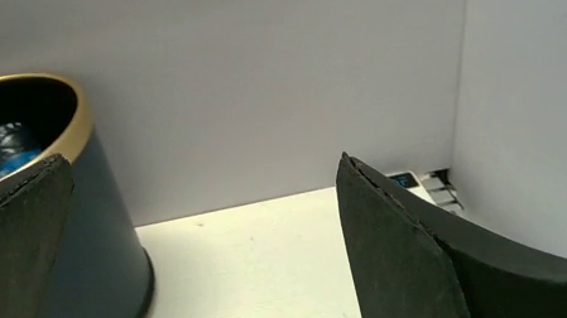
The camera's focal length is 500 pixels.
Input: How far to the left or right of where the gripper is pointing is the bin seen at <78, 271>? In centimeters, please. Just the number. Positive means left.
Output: +14
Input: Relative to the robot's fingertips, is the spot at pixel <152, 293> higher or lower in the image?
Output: lower
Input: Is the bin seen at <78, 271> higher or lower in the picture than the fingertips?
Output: lower
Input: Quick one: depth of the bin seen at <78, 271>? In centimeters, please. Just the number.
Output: 48
